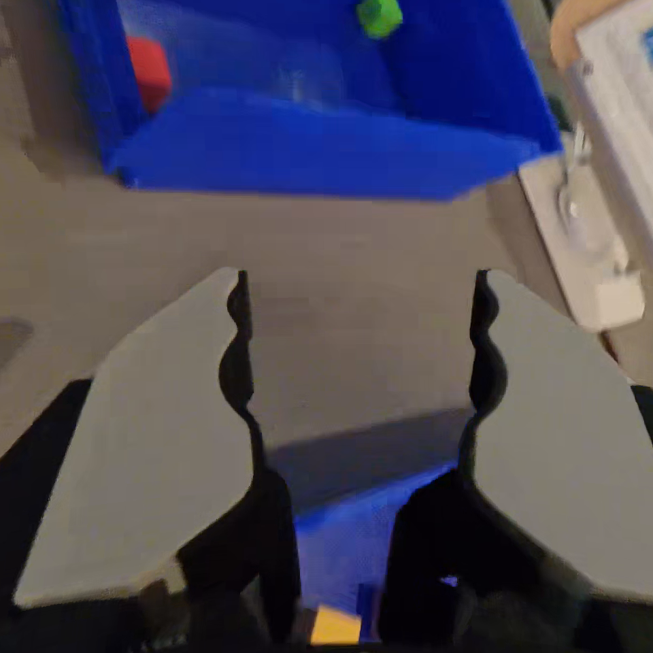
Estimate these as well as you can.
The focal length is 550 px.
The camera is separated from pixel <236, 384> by 4.0 in.
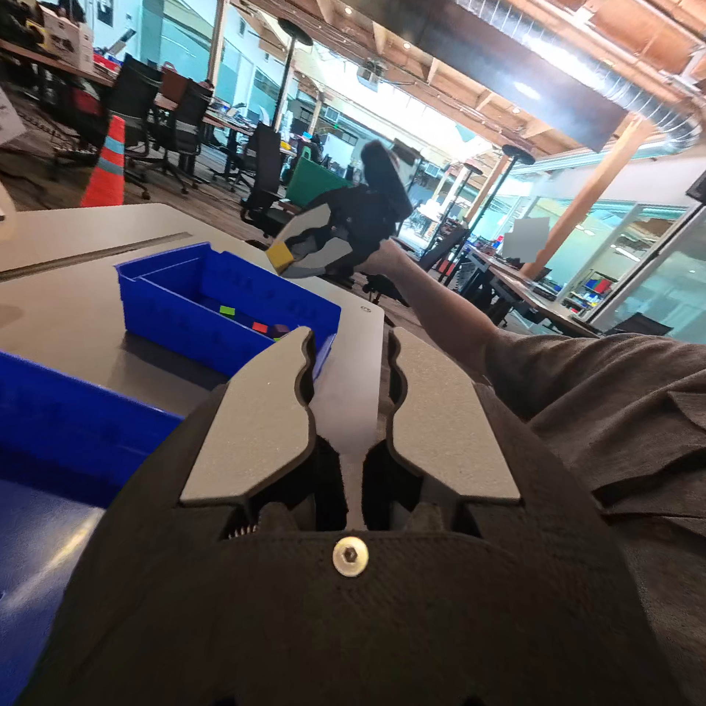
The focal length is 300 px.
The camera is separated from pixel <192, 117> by 122.9 in.
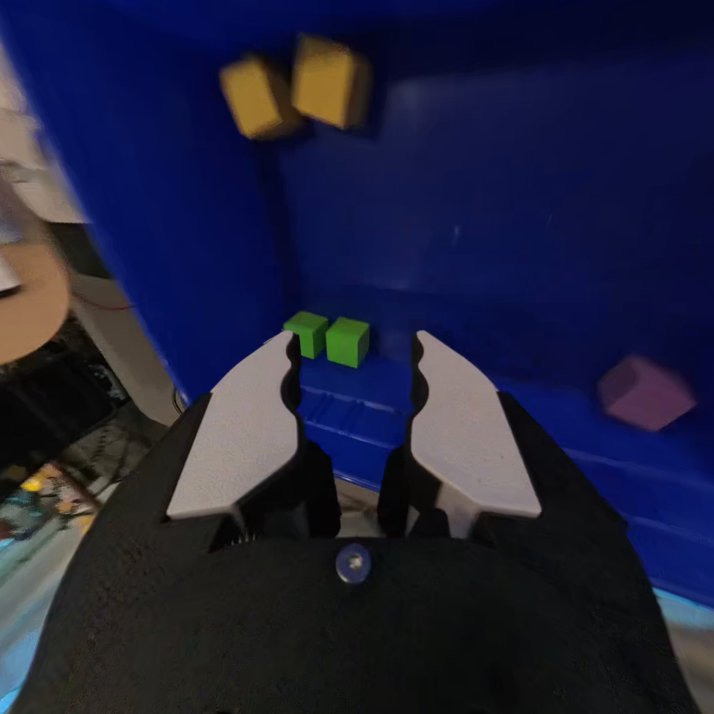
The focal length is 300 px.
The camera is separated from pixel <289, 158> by 7.1 in.
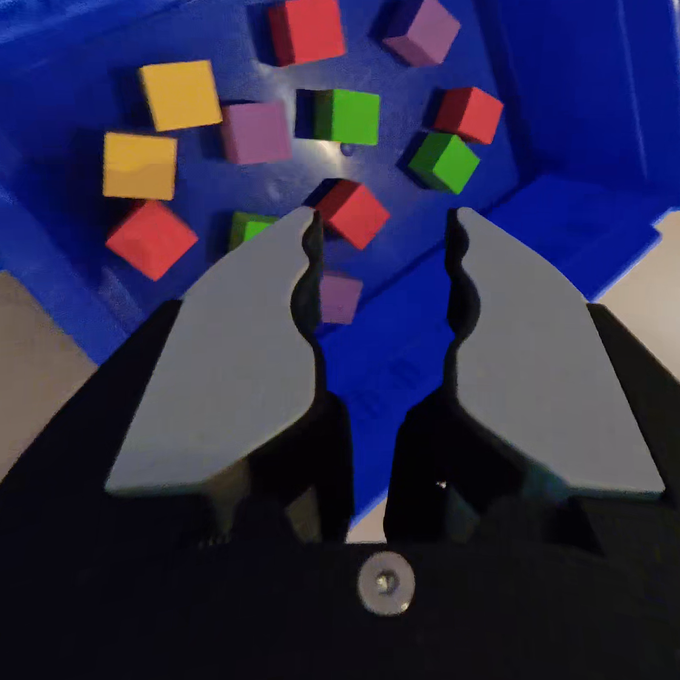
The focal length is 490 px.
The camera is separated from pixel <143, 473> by 2.8 in.
